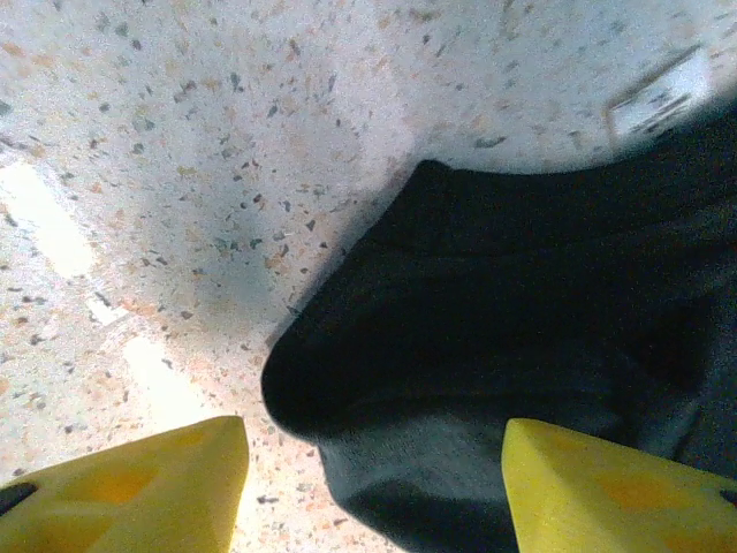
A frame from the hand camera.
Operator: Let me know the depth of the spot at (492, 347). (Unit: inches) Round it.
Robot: Around 5 in
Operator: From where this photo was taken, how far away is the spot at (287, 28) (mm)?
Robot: Around 92 mm
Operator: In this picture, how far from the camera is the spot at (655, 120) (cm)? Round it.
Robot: Around 12 cm
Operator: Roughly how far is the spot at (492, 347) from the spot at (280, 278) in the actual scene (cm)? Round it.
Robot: Around 6 cm
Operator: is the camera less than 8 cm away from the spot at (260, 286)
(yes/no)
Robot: No
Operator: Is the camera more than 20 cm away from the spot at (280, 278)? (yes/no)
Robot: No
